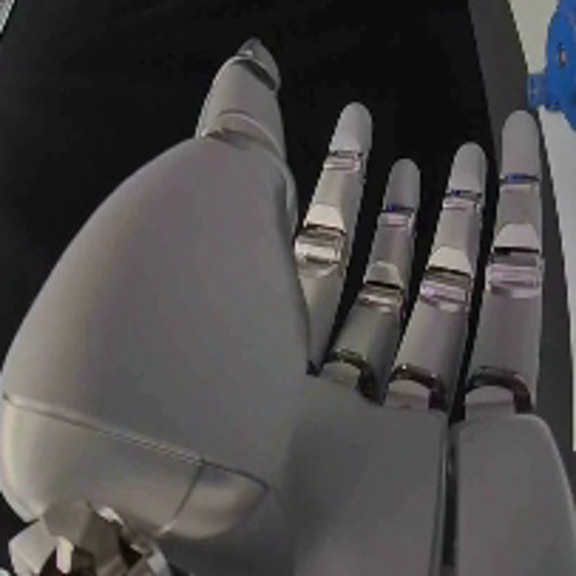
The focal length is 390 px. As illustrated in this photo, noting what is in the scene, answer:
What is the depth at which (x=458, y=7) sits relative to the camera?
566mm

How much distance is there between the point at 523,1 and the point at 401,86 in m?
0.437

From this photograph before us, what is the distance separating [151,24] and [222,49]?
0.230 m

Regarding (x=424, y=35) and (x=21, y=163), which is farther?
(x=21, y=163)

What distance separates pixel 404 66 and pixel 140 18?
644mm

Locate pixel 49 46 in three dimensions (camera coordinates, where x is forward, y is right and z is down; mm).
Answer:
(867, -714, -538)

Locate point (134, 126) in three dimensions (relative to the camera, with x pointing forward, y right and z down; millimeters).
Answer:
(731, -331, -268)

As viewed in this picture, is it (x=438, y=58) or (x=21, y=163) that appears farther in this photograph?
(x=21, y=163)

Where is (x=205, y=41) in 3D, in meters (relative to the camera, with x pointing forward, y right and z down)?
(0.705, -0.172, -0.412)

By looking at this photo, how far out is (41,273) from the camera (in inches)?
29.64

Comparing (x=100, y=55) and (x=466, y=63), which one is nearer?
(x=466, y=63)

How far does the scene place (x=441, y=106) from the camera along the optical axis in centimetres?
56.5

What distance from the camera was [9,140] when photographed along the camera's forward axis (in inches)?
33.79

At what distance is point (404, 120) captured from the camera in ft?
1.905

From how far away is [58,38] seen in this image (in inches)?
33.89

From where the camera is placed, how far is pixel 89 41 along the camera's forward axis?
816 millimetres

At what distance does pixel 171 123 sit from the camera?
2.309 feet

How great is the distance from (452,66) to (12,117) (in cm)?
114.8

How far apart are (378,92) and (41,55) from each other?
985 mm

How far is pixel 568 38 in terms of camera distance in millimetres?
105

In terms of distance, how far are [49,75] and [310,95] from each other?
776mm
